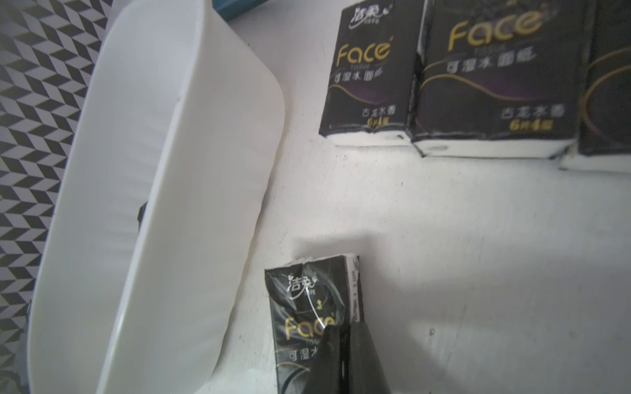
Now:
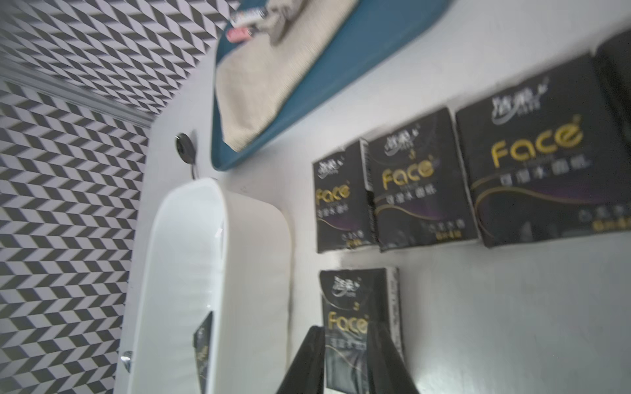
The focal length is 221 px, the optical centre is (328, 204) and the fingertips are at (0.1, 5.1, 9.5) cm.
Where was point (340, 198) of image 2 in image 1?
[373, 60]
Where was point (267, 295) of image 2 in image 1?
[239, 174]
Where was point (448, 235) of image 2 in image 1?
[530, 126]
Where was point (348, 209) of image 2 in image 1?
[382, 75]
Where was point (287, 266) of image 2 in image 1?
[272, 155]
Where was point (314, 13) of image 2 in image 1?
out of view
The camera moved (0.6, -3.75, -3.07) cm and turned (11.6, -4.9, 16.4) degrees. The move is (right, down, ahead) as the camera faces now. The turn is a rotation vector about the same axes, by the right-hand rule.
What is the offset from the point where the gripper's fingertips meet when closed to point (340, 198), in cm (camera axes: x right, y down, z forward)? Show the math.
Same point in image 1: (373, 60)
Lens distortion: small
Without the rotation = (373, 60) rotated by (-11.6, 4.9, -16.4) degrees = (354, 107)
Parallax in y = 107 − 198 = -91 px
Pixels from centre = 107 − 204 = -97 px
Depth = (focal length × move down − pixels from centre × move ahead) ÷ parallax = (221 × (-3.75) − (-97) × (-3.07)) ÷ (-91) = (-828.75 − 297.79) ÷ (-91) = -1126.54 ÷ (-91) = 12.4 cm
Right of the camera = (x − centre x) × depth ÷ focal length = (340 − 328) × 12.4 ÷ 221 = 0.7 cm
Down from the camera = (y − centre y) × depth ÷ focal length = (198 − 204) × 12.4 ÷ 221 = -0.3 cm
Offset = (right, down, depth) − fingertips = (0.7, -0.3, 12.4) − (0.1, 5.1, 9.5) = (0.6, -5.4, 2.9) cm
Would closing now pinch that exact spot? no
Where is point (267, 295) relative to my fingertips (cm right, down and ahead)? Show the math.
Same point in image 1: (239, 174)
Lens distortion: small, but non-square pixels can throw off triangulation
Depth by eye ≈ 15.1 cm
Right of the camera ≈ -4.2 cm
Down from the camera ≈ 5.8 cm
Offset = (right, down, depth) − fingertips = (-4.2, 5.8, 15.1) − (0.1, 5.1, 9.5) = (-4.3, 0.7, 5.6) cm
Would closing now pinch that exact spot? no
